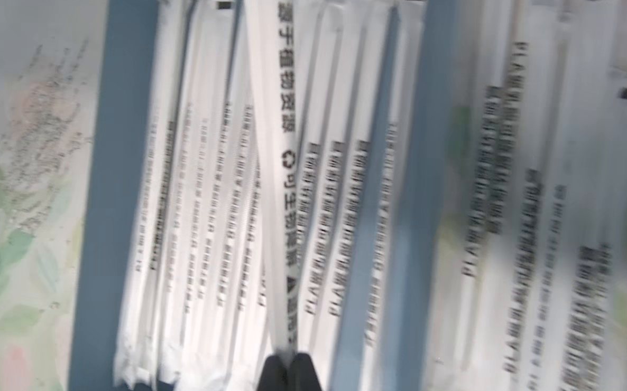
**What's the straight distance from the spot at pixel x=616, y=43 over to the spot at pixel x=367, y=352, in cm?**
18.6 cm.

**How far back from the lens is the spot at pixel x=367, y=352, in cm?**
19.7 cm.

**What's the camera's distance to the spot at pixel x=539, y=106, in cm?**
18.7 cm.

